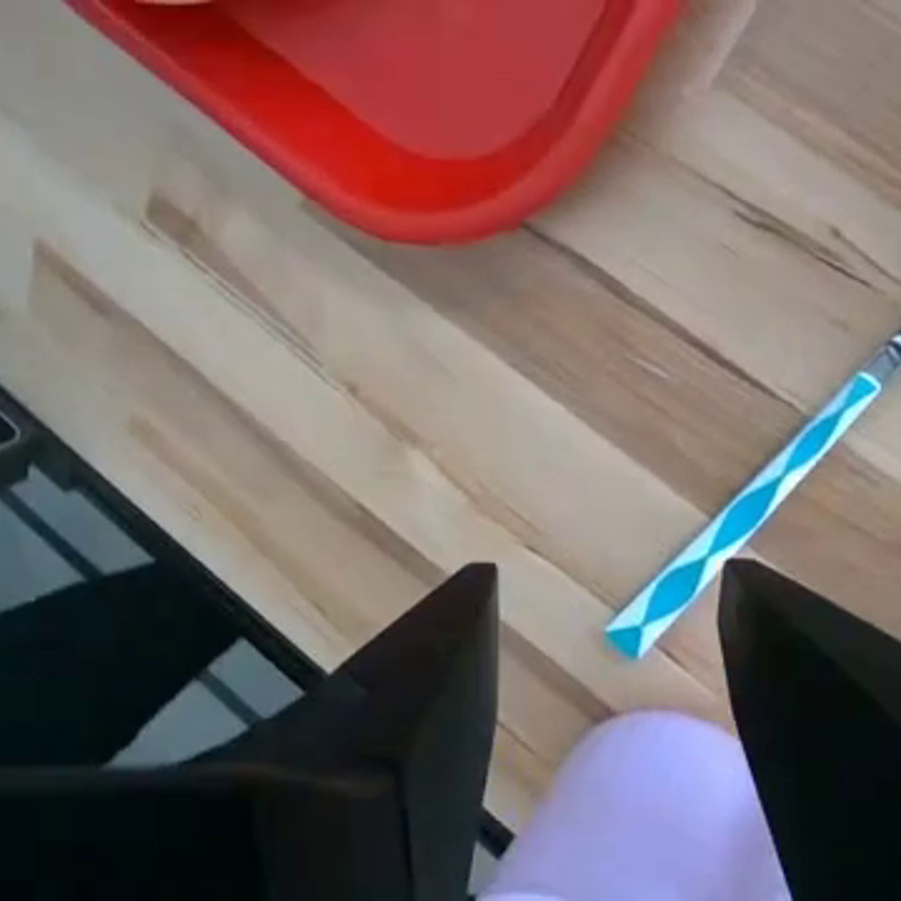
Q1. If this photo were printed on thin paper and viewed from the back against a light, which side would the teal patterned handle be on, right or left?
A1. left

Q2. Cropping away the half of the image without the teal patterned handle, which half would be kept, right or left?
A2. right

